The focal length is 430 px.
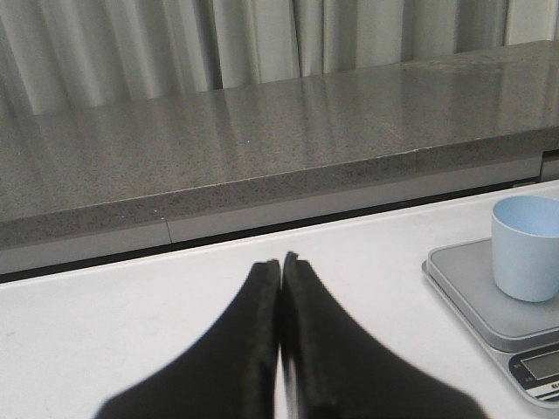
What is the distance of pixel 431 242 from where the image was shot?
58.0 centimetres

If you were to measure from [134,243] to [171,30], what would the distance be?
68.3cm

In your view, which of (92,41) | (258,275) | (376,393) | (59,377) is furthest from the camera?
(92,41)

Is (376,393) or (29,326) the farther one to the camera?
(29,326)

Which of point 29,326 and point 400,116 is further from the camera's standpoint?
point 400,116

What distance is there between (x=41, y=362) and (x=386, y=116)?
63.5 centimetres

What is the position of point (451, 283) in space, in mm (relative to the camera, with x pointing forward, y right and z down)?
(451, 179, 98)

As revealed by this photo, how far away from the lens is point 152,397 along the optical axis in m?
0.060

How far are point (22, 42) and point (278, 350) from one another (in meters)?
1.167

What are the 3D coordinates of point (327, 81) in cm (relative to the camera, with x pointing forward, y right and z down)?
(109.8, 12.0, -27.8)

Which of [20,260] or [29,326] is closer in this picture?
[29,326]

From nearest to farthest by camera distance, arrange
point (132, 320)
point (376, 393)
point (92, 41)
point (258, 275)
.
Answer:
1. point (376, 393)
2. point (258, 275)
3. point (132, 320)
4. point (92, 41)

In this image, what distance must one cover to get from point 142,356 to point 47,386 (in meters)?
0.094

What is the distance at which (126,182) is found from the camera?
0.640 m

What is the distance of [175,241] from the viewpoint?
630 mm

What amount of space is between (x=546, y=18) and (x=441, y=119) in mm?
762

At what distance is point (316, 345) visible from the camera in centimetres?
7.5

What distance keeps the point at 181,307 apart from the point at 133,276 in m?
0.108

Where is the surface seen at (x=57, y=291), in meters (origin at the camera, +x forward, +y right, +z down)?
(0.572, -0.295, 0.135)

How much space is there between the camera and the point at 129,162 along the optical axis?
0.713 meters

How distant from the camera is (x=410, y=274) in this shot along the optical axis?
526mm

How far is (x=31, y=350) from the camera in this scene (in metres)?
0.480

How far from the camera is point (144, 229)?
61.1cm
